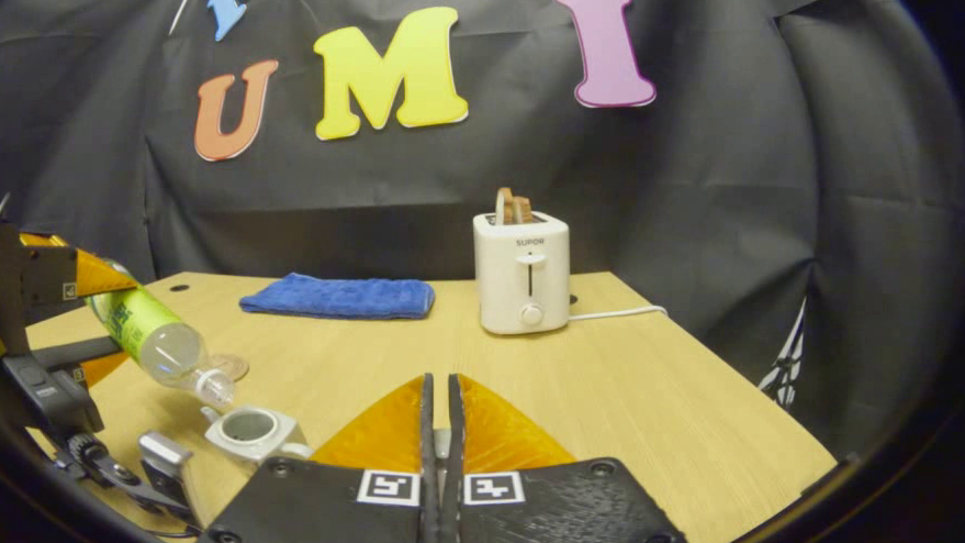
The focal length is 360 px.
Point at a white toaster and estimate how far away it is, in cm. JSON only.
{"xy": [522, 270], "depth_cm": 46.5}
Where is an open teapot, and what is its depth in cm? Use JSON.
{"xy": [247, 429], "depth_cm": 21.2}
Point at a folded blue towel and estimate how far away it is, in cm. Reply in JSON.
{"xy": [338, 298], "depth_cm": 63.4}
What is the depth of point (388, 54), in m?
0.701
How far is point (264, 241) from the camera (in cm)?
89.0
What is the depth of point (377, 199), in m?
0.773
